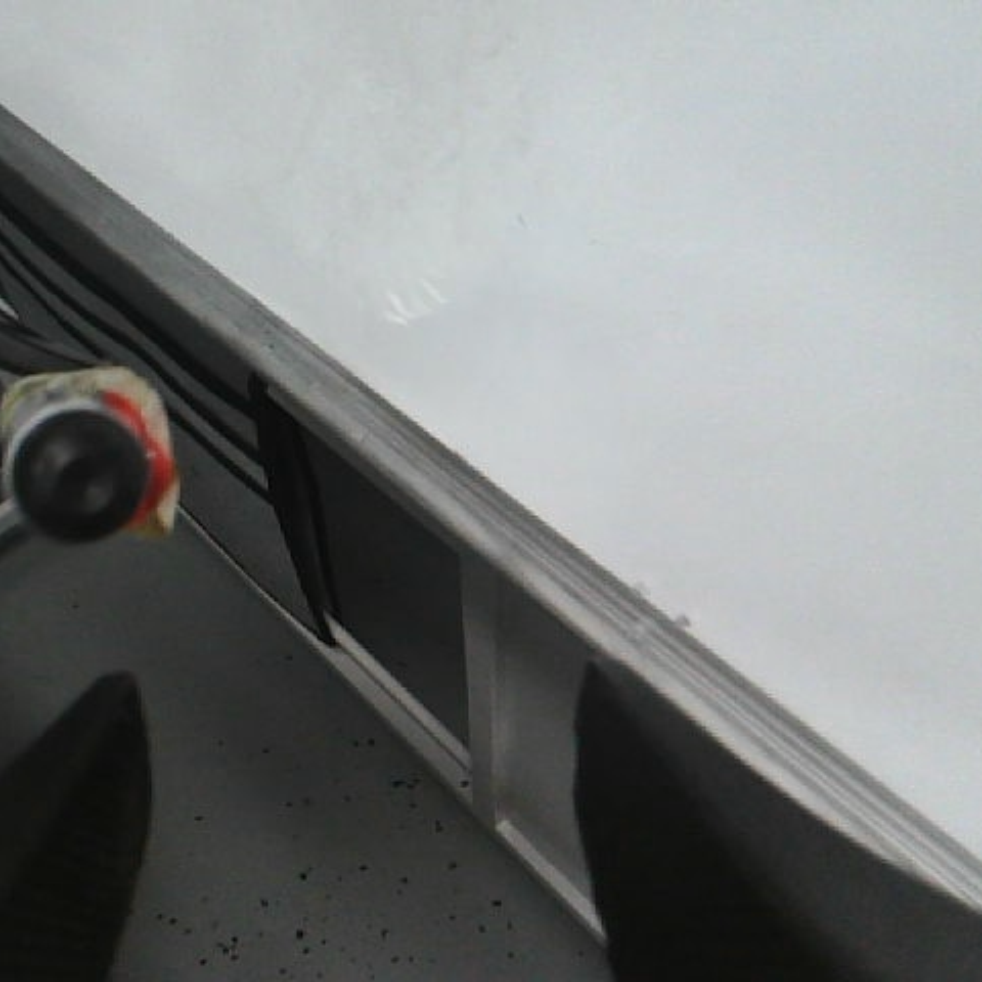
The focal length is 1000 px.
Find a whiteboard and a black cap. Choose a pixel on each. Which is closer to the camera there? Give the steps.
Whiteboard: at (674, 256), depth: about 26.1 cm
Black cap: at (78, 465), depth: about 14.5 cm
Compare the depths: 14.5 < 26.1
Closer to the camera: black cap
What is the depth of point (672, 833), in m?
0.086
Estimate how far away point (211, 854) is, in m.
1.099
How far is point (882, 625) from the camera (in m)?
0.229
